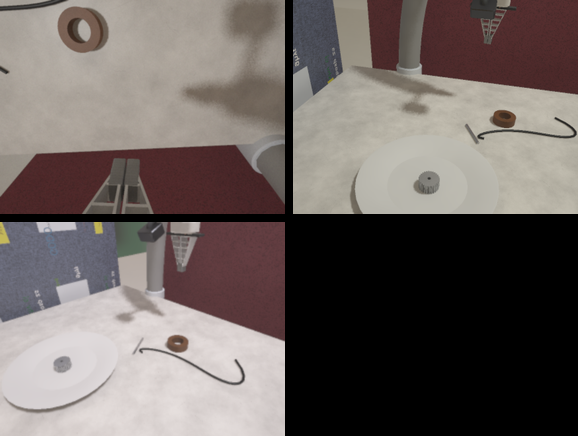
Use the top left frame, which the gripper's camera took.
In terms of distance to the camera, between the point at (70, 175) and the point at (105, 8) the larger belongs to the point at (70, 175).
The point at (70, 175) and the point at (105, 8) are 20.6 inches apart.
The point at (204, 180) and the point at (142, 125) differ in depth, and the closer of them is the point at (142, 125).
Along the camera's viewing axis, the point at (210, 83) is 11.0 inches out.
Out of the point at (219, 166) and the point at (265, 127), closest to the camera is the point at (265, 127).
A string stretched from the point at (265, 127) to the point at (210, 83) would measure 5.7 inches.
